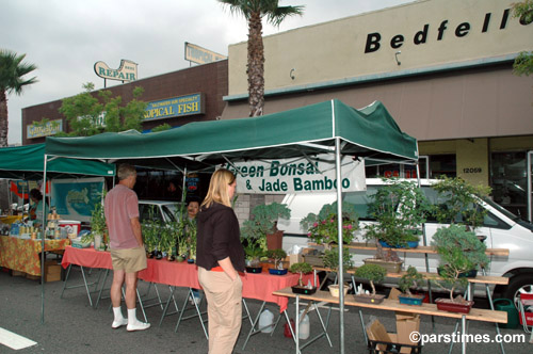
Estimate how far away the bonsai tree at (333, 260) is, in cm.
451.2
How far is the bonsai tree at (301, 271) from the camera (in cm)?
463.7
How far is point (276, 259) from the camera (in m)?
5.031
